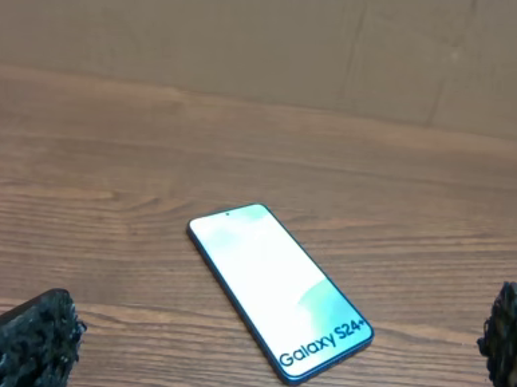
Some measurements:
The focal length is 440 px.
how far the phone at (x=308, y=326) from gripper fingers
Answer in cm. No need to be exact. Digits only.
21
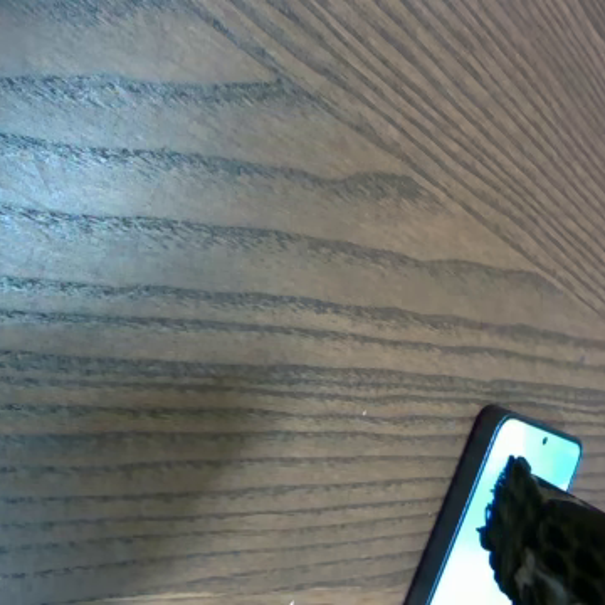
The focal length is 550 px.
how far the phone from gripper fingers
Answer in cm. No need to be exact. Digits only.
14
